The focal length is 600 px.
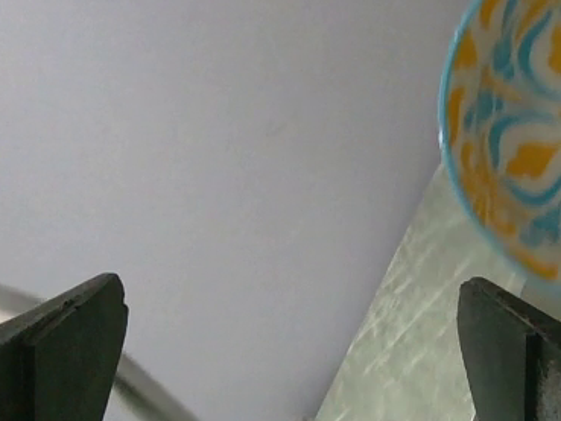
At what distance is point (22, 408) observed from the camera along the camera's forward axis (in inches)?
3.92

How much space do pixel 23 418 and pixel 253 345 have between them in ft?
1.909

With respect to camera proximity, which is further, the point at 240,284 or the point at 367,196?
the point at 240,284

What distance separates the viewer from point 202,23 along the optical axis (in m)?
0.524

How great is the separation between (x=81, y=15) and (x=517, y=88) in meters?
0.436

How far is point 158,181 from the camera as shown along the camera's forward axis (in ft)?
1.918

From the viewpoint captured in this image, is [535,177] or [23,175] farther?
[23,175]

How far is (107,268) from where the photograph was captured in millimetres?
624

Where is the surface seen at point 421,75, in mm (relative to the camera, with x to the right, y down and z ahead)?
(131, -125, 546)

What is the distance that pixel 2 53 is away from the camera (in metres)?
0.532

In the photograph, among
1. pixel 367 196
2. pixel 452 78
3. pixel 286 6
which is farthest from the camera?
pixel 367 196

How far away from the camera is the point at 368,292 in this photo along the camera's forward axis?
2.112 feet

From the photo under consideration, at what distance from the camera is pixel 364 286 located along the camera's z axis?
64.0cm

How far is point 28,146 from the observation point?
0.568 metres

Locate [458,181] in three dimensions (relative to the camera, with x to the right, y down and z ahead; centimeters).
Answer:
(5.4, -0.9, 17.9)

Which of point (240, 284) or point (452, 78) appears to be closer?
point (452, 78)

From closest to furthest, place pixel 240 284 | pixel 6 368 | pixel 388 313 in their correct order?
pixel 6 368 → pixel 388 313 → pixel 240 284

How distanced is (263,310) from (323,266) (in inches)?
3.26

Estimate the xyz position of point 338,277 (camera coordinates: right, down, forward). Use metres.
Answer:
(0.062, 0.071, 0.634)

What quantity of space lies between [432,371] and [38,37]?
0.429 metres

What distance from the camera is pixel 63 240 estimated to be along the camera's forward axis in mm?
610

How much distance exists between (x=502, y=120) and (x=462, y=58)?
0.024m

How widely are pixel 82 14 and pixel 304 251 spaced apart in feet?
0.995
